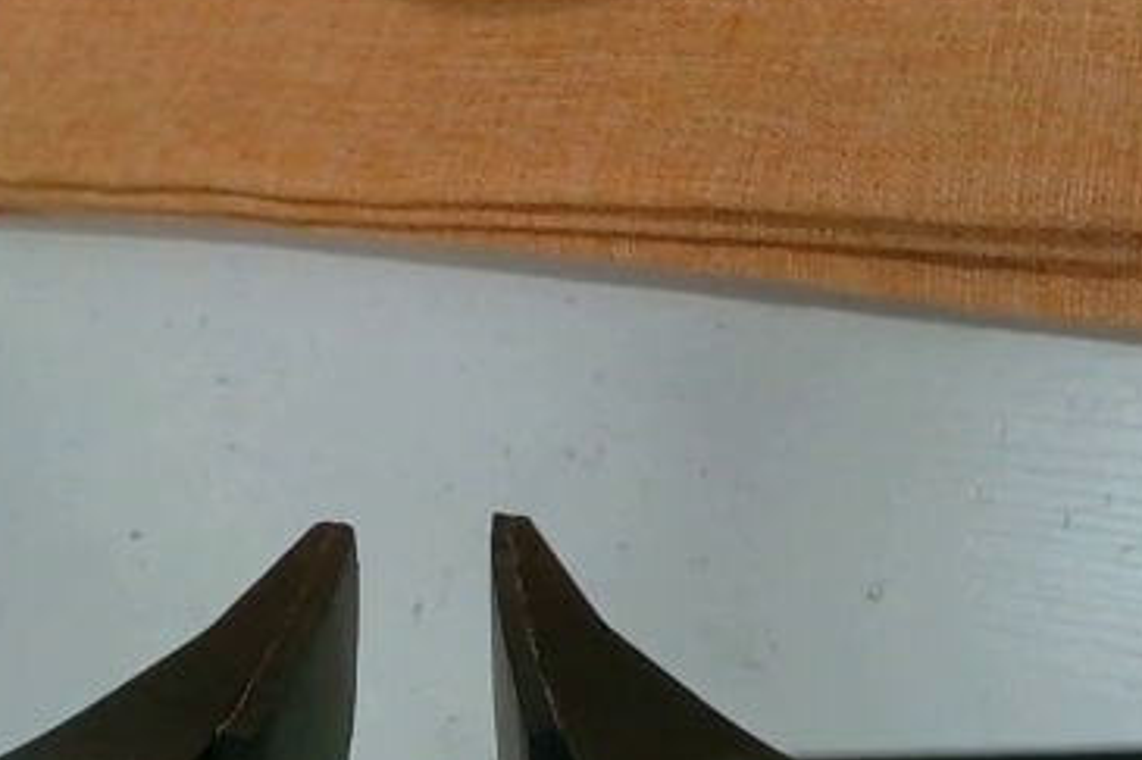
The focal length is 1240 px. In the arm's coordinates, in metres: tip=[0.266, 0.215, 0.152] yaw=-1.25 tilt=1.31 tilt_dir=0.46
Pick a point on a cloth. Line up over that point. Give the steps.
Cloth: at (1068, 20)
Where the gripper would land: (733, 698)
Error right in the picture ≈ 0.088 m
Error up in the picture ≈ 0.123 m
Picture right, in the arm's axes = (cos(yaw), sin(yaw)) = (cos(-1.25), sin(-1.25)) = (0.315, -0.949)
Picture up, in the arm's axes = (-sin(yaw), cos(yaw)) = (0.949, 0.315)
Move = error right × picture right + error up × picture up = 0.088 × (0.315, -0.949) + 0.123 × (0.949, 0.315) = (0.144, -0.045) m
Target = tip + move = (0.266, 0.215) + (0.144, -0.045) = (0.410, 0.170) m
Distance to move = √(0.144² + (-0.045)²) = 0.151 m
Lined up to begin with (within 0.02 m)? 0.151 ≥ 0.02, so no
